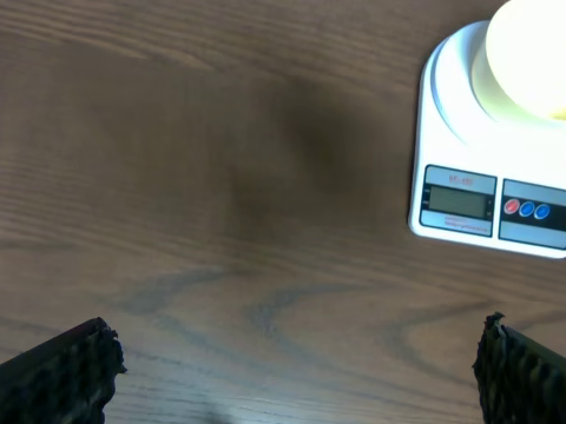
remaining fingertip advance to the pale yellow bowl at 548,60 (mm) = 298
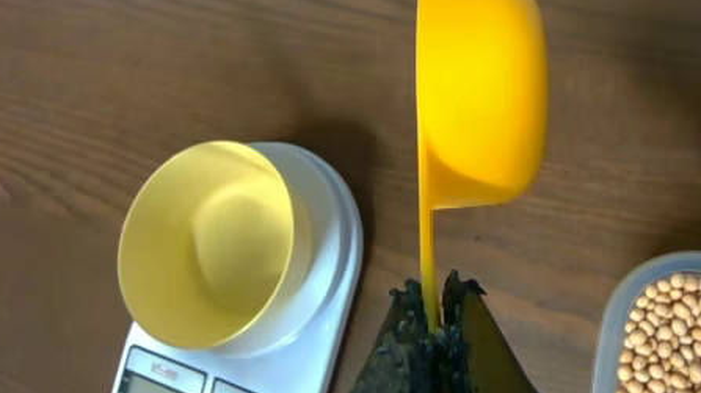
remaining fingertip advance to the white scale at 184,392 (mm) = 164
